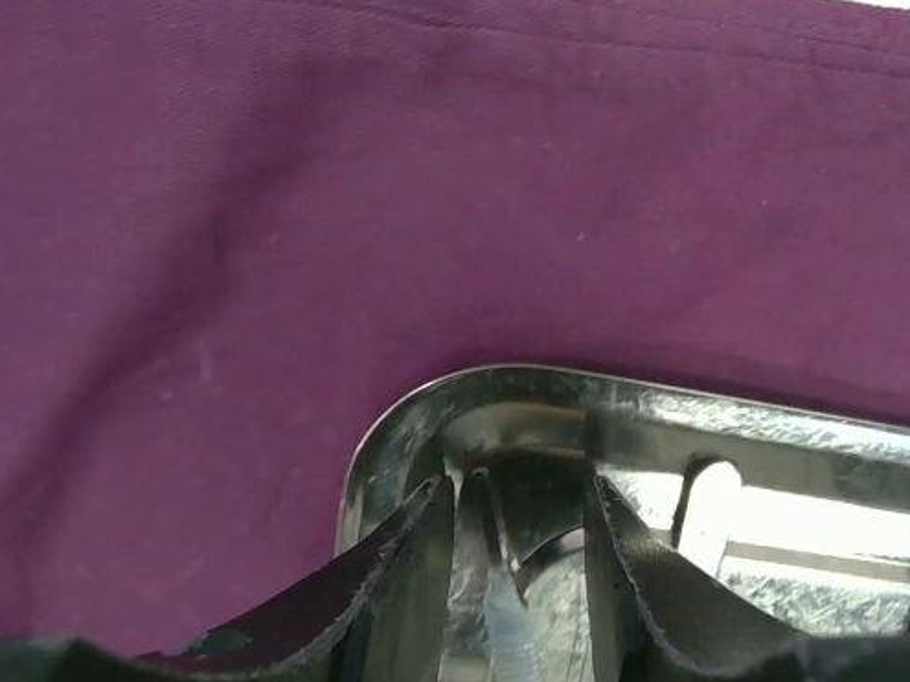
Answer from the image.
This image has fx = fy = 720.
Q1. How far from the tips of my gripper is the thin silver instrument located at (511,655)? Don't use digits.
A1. Four centimetres.

